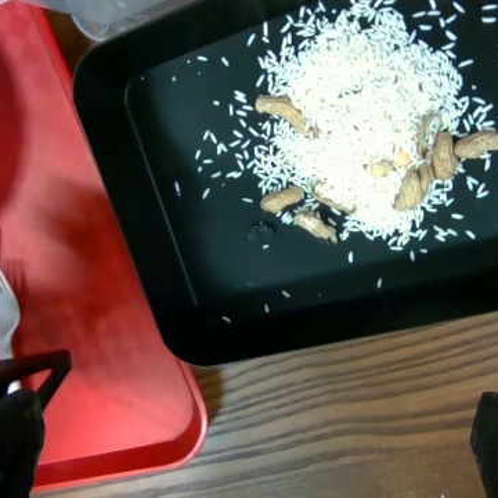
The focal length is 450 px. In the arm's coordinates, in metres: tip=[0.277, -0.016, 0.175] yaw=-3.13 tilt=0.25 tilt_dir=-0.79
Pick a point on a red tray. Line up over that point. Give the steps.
Red tray: pixel (127, 410)
Where the gripper would land: (311, 233)
Offset right in the picture ~ -0.130 m
Offset up in the picture ~ -0.141 m
Picture right, in the arm's axes = (cos(yaw), sin(yaw)) = (cos(-3.13), sin(-3.13)) = (-1.000, -0.012)
Picture up, in the arm's axes = (-sin(yaw), cos(yaw)) = (0.012, -1.000)
Move = offset right * picture right + offset up * picture up = -0.130 * (-1.000, -0.012) + (-0.141) * (0.012, -1.000) = (0.128, 0.143) m
Target = tip + move = (0.277, -0.016) + (0.128, 0.143) = (0.405, 0.127) m
Length of the move = sqrt(0.128**2 + 0.143**2) = 0.192 m
Lined up before moving (within 0.02 m)? 0.192 >= 0.02, so no
